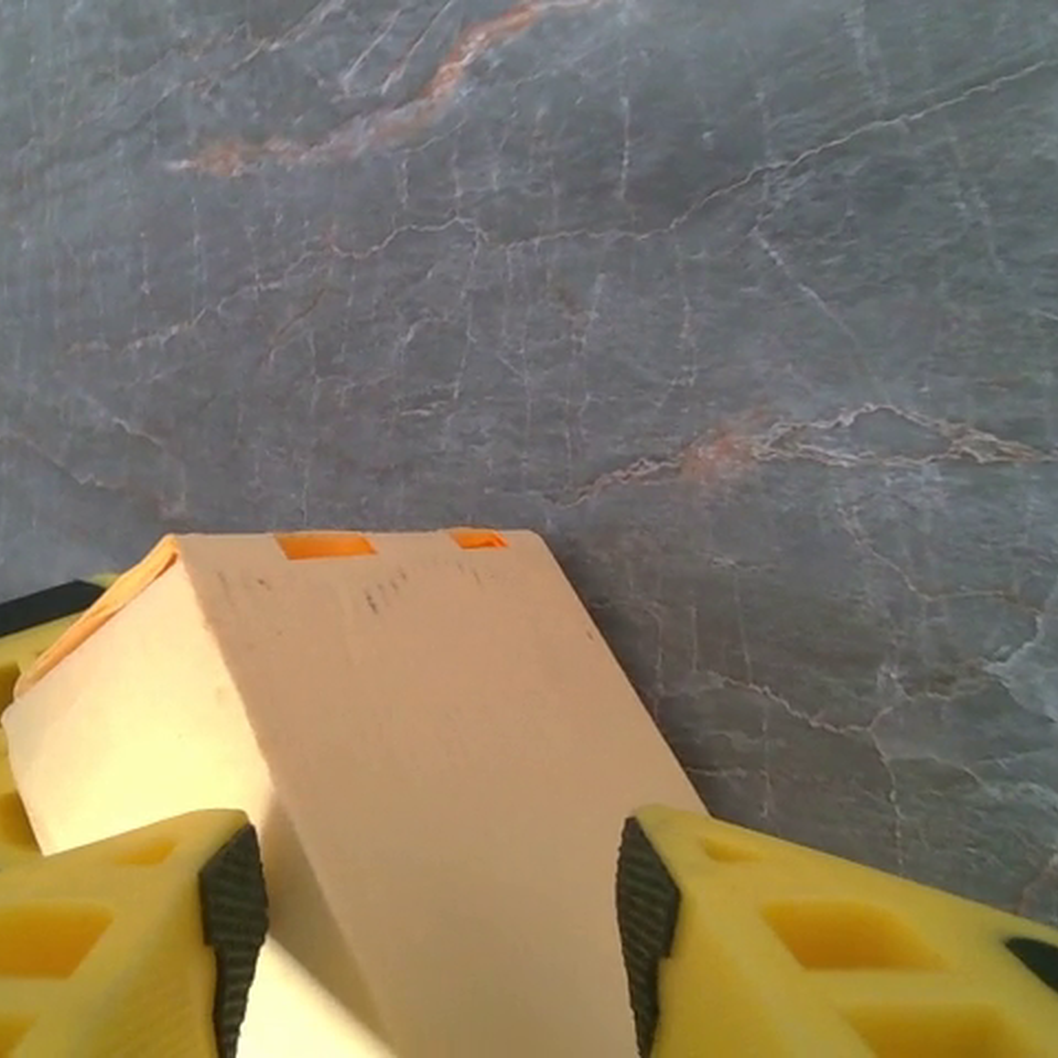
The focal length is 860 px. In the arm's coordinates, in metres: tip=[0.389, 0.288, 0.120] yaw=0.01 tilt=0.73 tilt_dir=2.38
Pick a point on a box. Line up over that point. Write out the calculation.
Box: pixel (358, 706)
Where the gripper would land: (696, 702)
Gap right in the picture: about -0.019 m
Gap up in the picture: about 0.011 m
Picture right, in the arm's axes = (cos(yaw), sin(yaw)) = (cos(0.01), sin(0.01)) = (1.000, 0.010)
Picture up, in the arm's axes = (-sin(yaw), cos(yaw)) = (-0.010, 1.000)
Move = gap right * picture right + gap up * picture up = -0.019 * (1.000, 0.010) + 0.011 * (-0.010, 1.000) = (-0.019, 0.011) m
New position = tip + move = (0.389, 0.288) + (-0.019, 0.011) = (0.370, 0.299) m
Distance to move = sqrt((-0.019)^2 + 0.011^2) = 0.022 m
Lined up already (within 0.02 m)? 0.022 >= 0.02, so no
